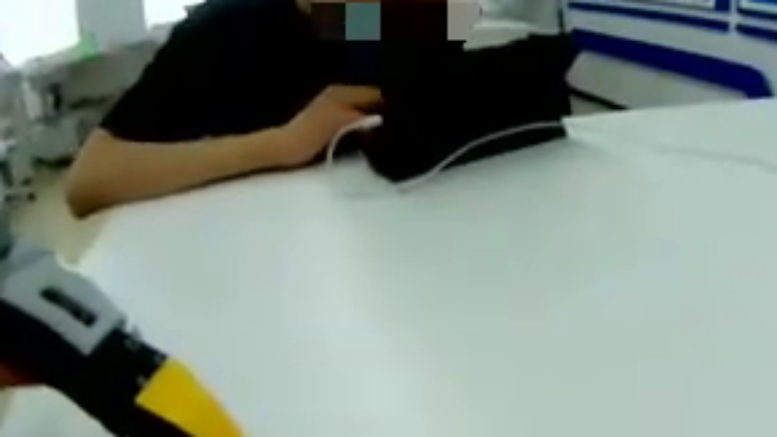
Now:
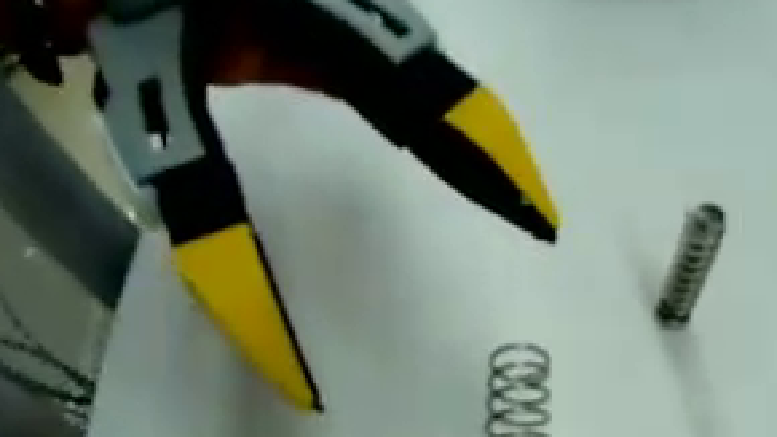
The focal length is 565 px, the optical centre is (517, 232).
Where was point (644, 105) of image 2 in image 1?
[482, 347]
